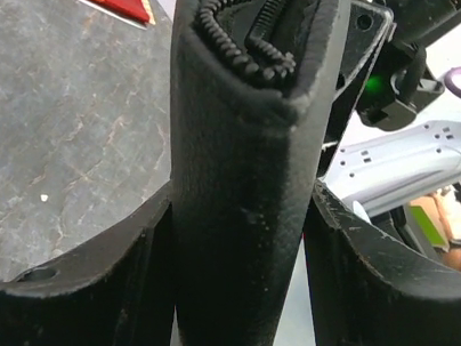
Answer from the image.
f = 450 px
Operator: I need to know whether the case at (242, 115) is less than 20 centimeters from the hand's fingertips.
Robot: Yes.
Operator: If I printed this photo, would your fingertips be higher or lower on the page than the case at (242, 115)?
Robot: Lower.
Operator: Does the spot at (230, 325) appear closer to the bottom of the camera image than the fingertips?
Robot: Yes.
